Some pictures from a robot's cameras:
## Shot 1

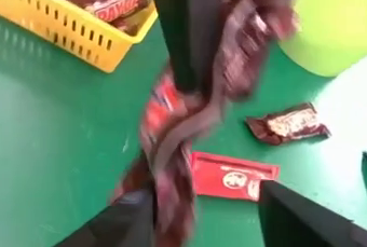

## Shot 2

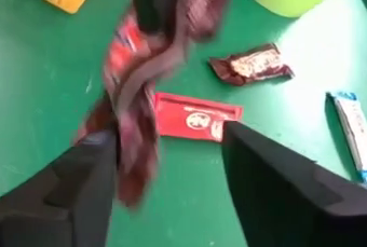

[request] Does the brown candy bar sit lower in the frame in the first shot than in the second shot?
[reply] yes
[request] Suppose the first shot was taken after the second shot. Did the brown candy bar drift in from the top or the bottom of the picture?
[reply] the top
